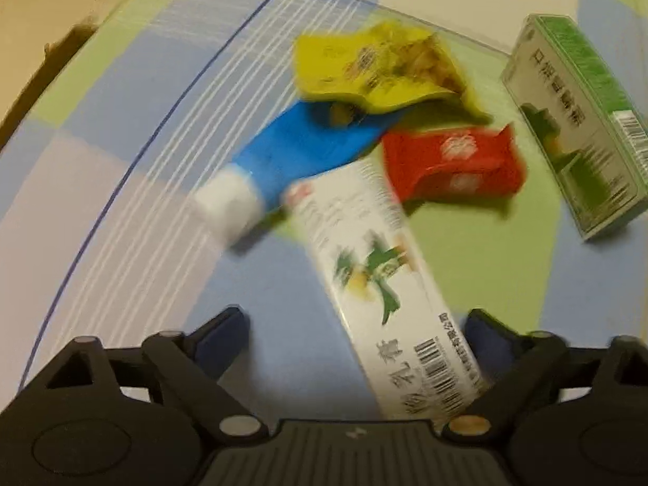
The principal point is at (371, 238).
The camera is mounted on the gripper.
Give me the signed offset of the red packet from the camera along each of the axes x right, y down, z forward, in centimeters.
(4.5, -2.5, 16.6)
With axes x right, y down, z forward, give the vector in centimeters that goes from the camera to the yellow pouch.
(1.5, -8.0, 19.6)
